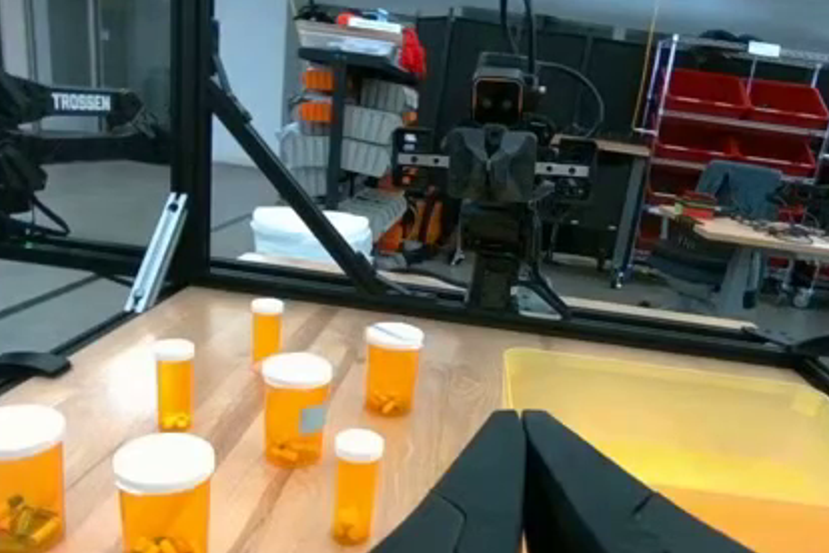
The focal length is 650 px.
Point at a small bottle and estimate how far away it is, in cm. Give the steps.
Pixel: (359, 443)
Edges: (356, 544), (359, 430)
Span in pixels = √((359 − 356)² + (544 − 430)²) = 114 px
True span ≈ 6.6 cm
Depth = focal length × true span / span in pixels = 650 × 6.6 / 114 = 37.6 cm
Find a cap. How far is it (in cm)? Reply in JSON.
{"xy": [7, 431], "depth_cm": 31.4}
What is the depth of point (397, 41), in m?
2.58
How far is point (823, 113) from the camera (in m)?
3.97
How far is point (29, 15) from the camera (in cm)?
455.2
